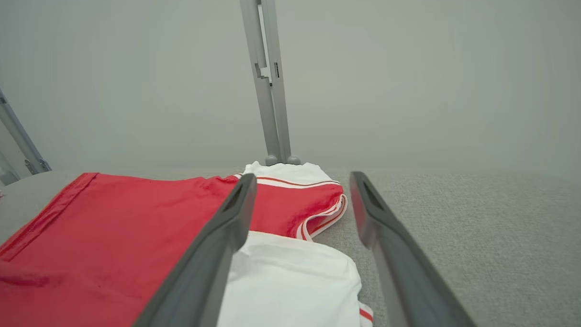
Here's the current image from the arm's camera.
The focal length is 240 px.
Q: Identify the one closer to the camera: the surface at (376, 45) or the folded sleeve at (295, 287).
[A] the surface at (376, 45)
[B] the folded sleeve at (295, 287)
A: B
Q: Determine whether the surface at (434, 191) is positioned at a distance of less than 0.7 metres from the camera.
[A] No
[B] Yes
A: B
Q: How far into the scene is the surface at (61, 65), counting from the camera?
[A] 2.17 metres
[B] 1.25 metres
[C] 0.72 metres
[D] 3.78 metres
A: C
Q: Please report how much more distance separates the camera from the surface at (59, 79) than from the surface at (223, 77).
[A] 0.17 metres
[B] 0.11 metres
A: B
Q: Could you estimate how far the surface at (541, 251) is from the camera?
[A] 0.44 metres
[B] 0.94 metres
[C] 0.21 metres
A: C
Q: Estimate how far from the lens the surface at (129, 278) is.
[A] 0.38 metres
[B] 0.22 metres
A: B
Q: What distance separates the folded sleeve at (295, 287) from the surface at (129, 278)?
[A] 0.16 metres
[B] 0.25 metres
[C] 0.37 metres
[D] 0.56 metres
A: A
